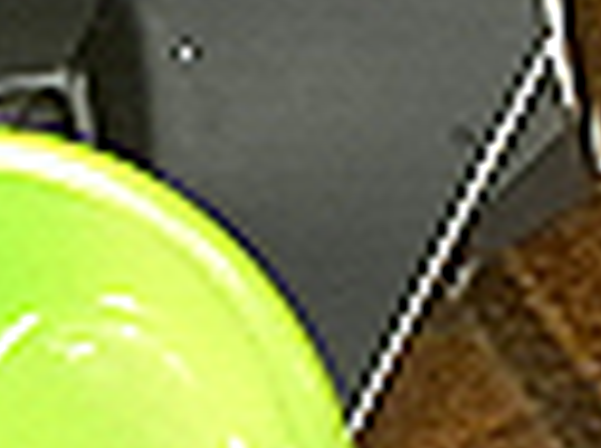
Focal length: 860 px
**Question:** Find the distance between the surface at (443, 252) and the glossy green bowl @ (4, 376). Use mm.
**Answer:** 267

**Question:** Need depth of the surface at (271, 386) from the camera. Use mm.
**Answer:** 155

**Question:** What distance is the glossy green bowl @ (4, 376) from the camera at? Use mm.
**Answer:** 161

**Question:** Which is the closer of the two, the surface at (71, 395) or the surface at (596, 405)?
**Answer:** surface at (71, 395)

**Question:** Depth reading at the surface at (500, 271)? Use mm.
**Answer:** 731

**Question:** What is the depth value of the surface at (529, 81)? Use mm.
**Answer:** 393

